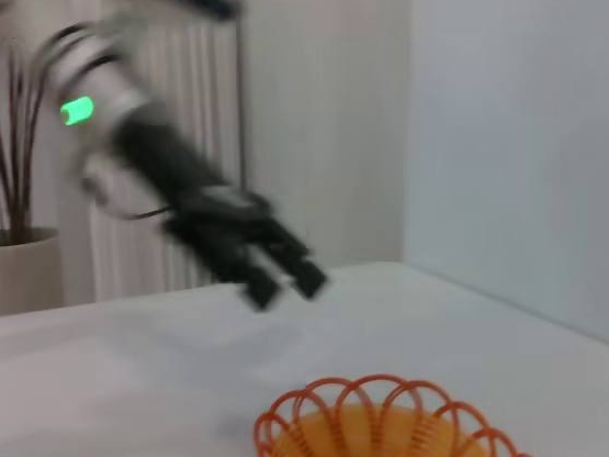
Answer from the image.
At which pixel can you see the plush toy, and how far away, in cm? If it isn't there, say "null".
null
Point to the basket, then give the depth in cm. If it isn't there, say "null".
(394, 439), 40.7cm
what depth is point (542, 326) at
[cm]
Roughly 69.0cm
